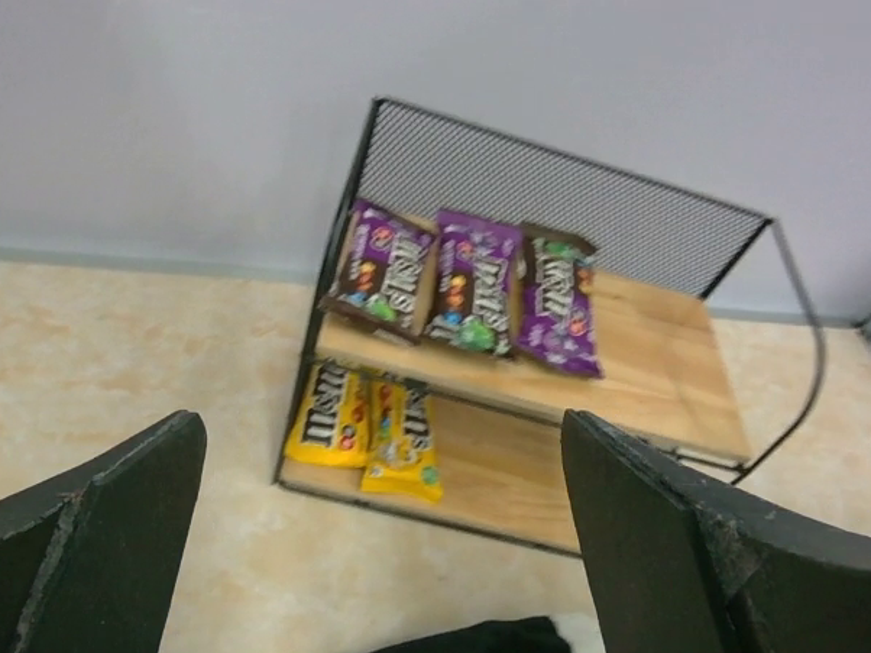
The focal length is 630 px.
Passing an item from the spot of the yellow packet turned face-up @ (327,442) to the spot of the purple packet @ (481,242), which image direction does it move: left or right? right
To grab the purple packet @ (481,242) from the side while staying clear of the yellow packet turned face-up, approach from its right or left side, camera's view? right
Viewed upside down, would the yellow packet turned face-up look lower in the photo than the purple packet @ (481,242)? no
